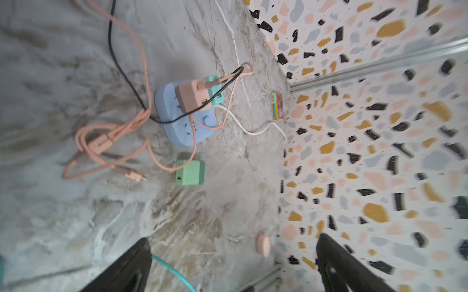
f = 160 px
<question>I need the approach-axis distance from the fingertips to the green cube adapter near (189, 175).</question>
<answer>0.168m</answer>
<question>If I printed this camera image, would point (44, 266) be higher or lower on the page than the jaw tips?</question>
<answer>lower</answer>
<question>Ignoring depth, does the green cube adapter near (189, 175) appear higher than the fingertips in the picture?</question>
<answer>yes</answer>
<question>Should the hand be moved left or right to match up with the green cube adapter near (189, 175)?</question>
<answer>left</answer>
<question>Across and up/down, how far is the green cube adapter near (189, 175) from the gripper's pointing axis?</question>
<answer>left 0.071m and down 0.071m</answer>
